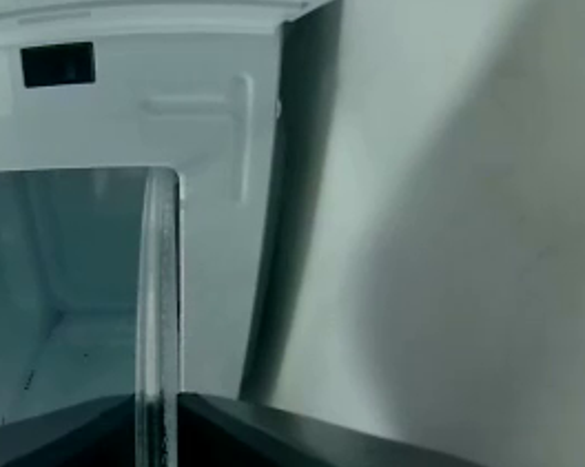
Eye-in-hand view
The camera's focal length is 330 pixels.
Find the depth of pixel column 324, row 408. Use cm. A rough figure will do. 12 cm.
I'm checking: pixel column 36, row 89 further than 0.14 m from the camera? Nope.
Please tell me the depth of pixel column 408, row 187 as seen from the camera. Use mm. 85 mm.
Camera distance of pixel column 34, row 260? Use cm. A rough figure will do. 33 cm.
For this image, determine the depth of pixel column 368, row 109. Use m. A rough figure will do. 0.10 m.
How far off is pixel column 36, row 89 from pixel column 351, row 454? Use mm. 129 mm.
